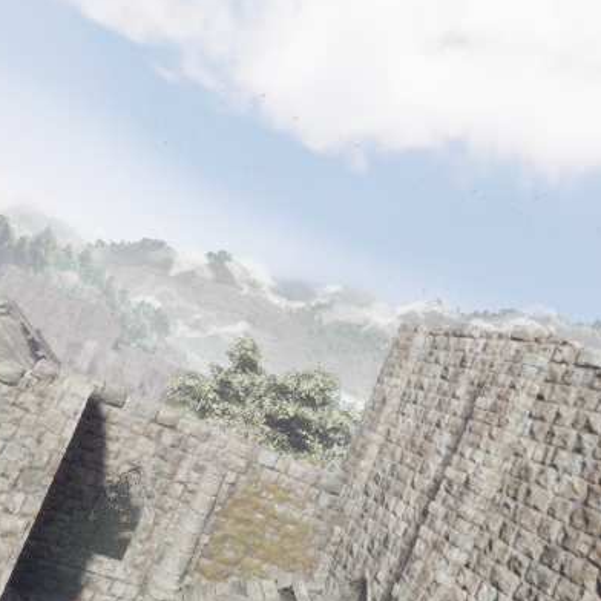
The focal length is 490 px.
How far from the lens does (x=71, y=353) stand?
66268 millimetres

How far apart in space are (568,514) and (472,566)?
2544mm

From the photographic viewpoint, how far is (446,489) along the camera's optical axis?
40.6 feet

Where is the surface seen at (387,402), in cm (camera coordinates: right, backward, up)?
(285, -1653, -354)

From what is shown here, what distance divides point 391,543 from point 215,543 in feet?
17.5

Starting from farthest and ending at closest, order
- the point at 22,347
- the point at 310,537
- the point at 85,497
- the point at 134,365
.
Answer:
the point at 134,365
the point at 22,347
the point at 310,537
the point at 85,497

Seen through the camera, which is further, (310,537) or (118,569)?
(310,537)

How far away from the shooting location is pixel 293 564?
15282mm

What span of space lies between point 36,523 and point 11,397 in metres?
3.56

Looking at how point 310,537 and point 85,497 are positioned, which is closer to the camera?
point 85,497

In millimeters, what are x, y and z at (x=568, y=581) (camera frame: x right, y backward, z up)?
(5089, -9304, -5439)

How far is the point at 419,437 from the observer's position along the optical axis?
14.8m

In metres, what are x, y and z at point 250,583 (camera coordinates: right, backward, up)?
(-1.59, -14.58, -9.10)

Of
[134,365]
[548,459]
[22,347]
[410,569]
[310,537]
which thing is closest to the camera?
[548,459]

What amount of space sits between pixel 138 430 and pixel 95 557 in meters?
4.09

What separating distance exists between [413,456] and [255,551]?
5.84 m

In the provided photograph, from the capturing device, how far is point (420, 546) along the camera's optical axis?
1219 centimetres

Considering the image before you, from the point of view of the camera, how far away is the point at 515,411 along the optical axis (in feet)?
39.0

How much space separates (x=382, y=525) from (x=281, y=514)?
3.20 metres

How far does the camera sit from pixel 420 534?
1230cm

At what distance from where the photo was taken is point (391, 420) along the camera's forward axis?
1642 centimetres

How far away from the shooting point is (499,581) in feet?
34.1

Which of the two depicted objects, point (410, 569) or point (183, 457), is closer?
point (410, 569)
